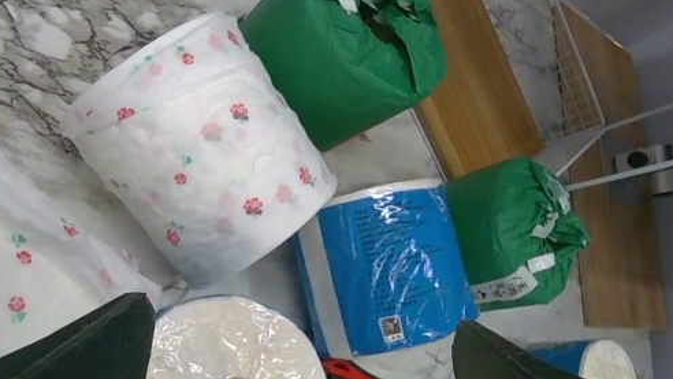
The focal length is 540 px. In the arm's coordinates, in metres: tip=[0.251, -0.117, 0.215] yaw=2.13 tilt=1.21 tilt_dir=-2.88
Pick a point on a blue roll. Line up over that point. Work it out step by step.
Blue roll: at (380, 267)
Going straight down, the gripper lands at: (161, 353)
Offset right in the image ~ 0.137 m
Offset up in the image ~ 0.057 m
Image right, in the arm's axes = (cos(yaw), sin(yaw)) = (cos(2.13), sin(2.13)) = (-0.531, 0.848)
Image up, in the arm's axes = (-sin(yaw), cos(yaw)) = (-0.848, -0.531)
Move = offset right * image right + offset up * image up = 0.137 * (-0.531, 0.848) + 0.057 * (-0.848, -0.531) = (-0.121, 0.086) m
New position = tip + move = (0.251, -0.117) + (-0.121, 0.086) = (0.130, -0.031) m
Distance to move = sqrt((-0.121)**2 + 0.086**2) = 0.148 m
Already lined up (within 0.02 m)? 0.148 >= 0.02, so no
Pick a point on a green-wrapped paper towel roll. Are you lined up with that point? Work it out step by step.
Green-wrapped paper towel roll: at (521, 236)
Going straight down, the gripper lands at: (161, 353)
Offset right in the image ~ 0.246 m
Offset up in the image ~ 0.089 m
Image right, in the arm's axes = (cos(yaw), sin(yaw)) = (cos(2.13), sin(2.13)) = (-0.531, 0.848)
Image up, in the arm's axes = (-sin(yaw), cos(yaw)) = (-0.848, -0.531)
Move = offset right * image right + offset up * image up = 0.246 * (-0.531, 0.848) + 0.089 * (-0.848, -0.531) = (-0.206, 0.161) m
New position = tip + move = (0.251, -0.117) + (-0.206, 0.161) = (0.045, 0.044) m
Distance to move = sqrt((-0.206)**2 + 0.161**2) = 0.261 m
Lined up (within 0.02 m)? 0.261 >= 0.02, so no
